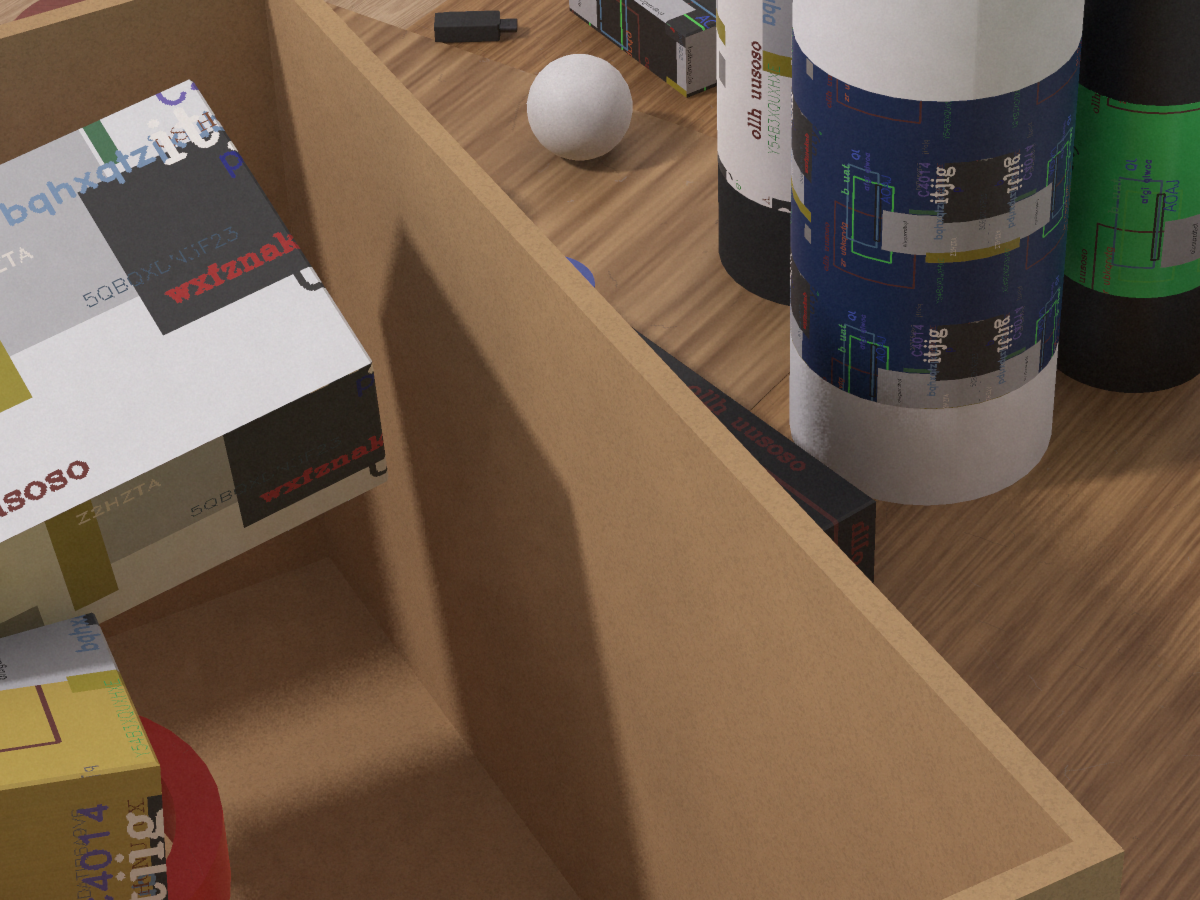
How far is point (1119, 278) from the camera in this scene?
40.05 inches

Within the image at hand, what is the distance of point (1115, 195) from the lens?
99.8 cm

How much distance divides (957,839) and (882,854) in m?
0.040

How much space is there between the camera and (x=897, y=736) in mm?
639

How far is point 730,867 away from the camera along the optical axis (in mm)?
753

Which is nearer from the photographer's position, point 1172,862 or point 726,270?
point 1172,862

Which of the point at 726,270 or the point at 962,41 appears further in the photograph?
the point at 726,270

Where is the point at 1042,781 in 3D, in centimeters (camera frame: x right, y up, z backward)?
(8.6, -6.4, -59.6)

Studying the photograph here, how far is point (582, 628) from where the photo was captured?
0.792m

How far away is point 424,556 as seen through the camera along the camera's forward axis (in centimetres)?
89.5

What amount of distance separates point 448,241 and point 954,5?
187 mm

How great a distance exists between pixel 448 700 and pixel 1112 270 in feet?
0.888

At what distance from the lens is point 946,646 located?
0.950m

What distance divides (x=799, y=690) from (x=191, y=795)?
0.680ft

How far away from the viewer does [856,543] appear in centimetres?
94.7

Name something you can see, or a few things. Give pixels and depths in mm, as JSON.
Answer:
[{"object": "plug", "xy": [471, 26], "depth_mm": 1231}]

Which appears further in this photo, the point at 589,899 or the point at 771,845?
the point at 589,899

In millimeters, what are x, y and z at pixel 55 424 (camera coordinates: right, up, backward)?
(-129, 6, -727)
